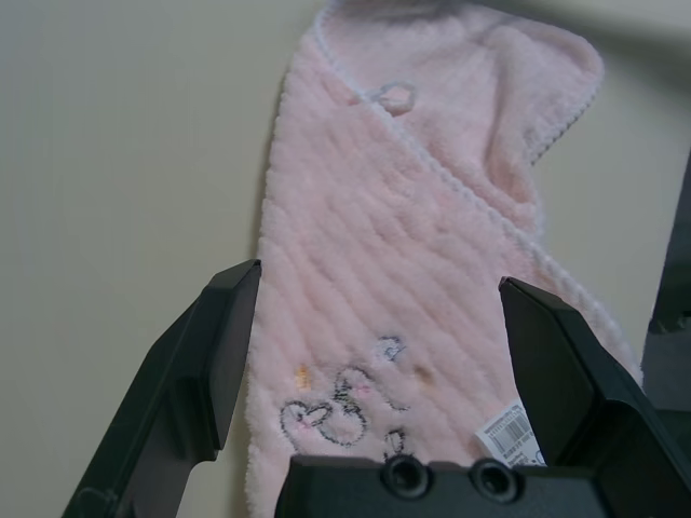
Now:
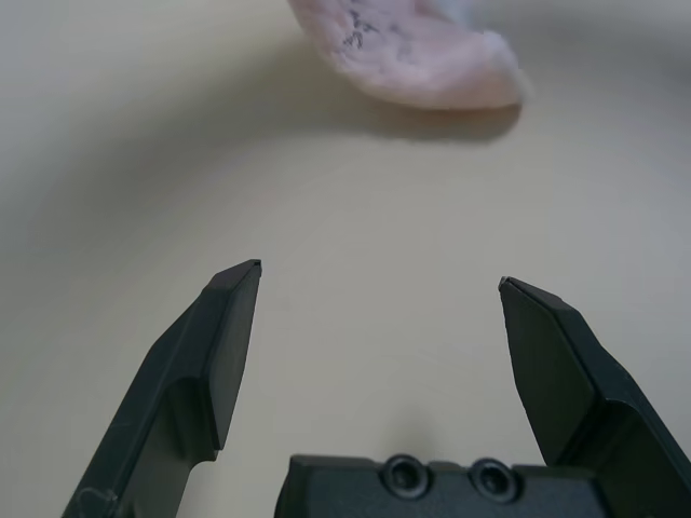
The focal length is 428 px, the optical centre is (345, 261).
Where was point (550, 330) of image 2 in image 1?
on the gripper
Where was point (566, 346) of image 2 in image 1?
on the gripper
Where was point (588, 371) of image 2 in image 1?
on the gripper
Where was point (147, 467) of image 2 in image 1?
on the gripper
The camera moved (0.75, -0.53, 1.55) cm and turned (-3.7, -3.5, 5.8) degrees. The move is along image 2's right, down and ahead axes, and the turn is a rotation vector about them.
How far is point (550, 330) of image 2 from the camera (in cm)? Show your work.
Same point in image 1: it moves with the camera, so can't triangulate
Estimated depth ~ 9.6 cm
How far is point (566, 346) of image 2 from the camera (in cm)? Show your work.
Same point in image 1: it moves with the camera, so can't triangulate
Estimated depth ~ 8.9 cm
